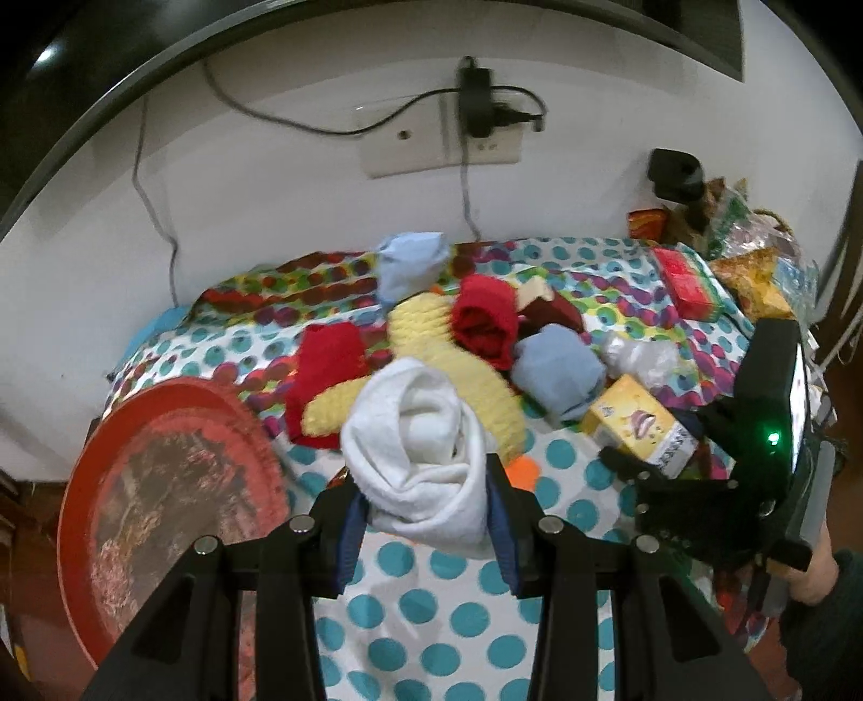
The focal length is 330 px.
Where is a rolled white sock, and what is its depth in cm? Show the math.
Position in the image: (421, 447)
Endpoints: (342, 454), (485, 459)
Size in the image = √((485 - 342)² + (459 - 454)²) = 143 px
Real size ≈ 4.1 cm
Depth = focal length · real size / size in the image = 330 · 4.1 / 143 = 9.5 cm
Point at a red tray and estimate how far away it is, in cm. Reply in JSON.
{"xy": [161, 485], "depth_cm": 22.8}
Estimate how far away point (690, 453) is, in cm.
17.6
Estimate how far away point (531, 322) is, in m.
0.268
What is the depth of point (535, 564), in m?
0.063
